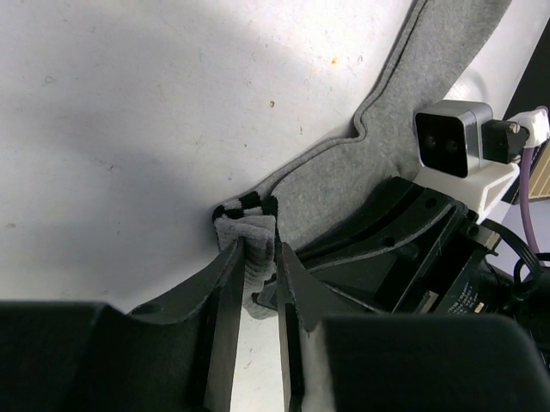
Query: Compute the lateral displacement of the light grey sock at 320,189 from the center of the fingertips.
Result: Right by 32 millimetres.
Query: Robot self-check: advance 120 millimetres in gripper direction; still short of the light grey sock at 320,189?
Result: Nope.
